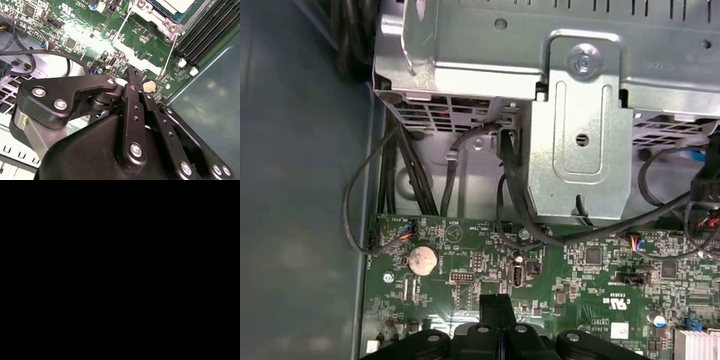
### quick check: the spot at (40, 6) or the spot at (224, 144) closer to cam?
That would be the spot at (40, 6).

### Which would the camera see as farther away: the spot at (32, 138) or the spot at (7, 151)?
I'd go with the spot at (7, 151).

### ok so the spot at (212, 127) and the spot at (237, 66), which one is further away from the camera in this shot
That's the spot at (212, 127).

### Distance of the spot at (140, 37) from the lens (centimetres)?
I'd estimate 18.5 cm.

